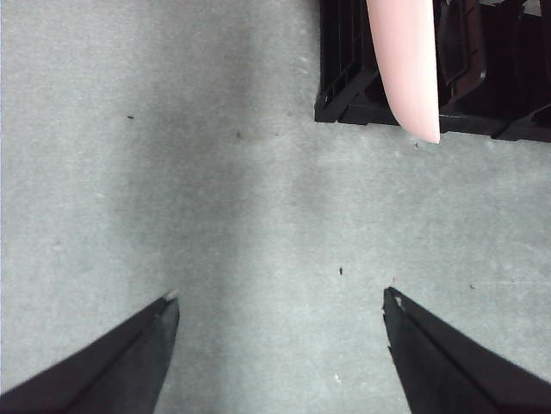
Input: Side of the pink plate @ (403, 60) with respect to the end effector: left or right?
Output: Right.
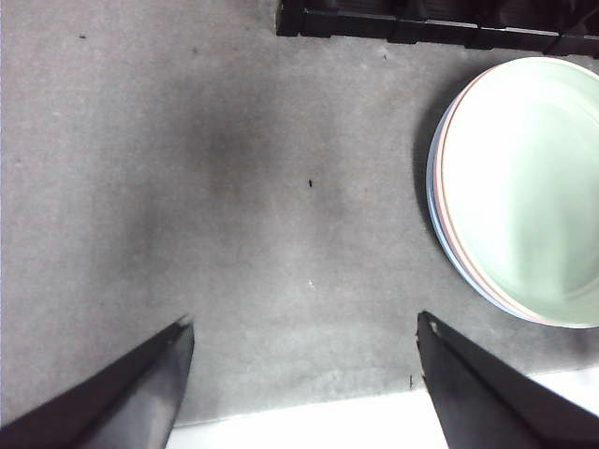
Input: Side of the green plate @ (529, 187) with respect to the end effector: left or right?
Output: Right.
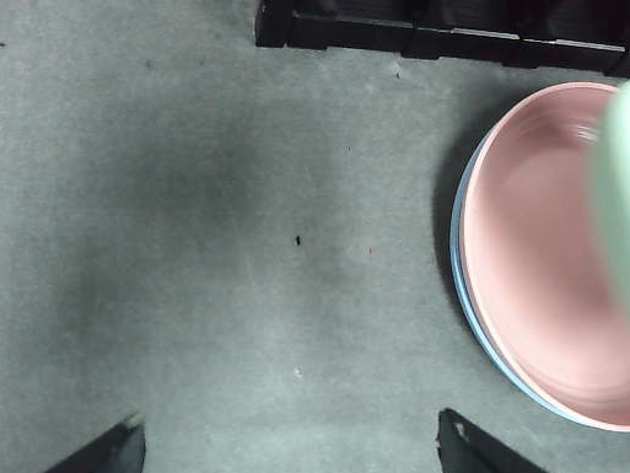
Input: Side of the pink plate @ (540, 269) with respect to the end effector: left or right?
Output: Right.
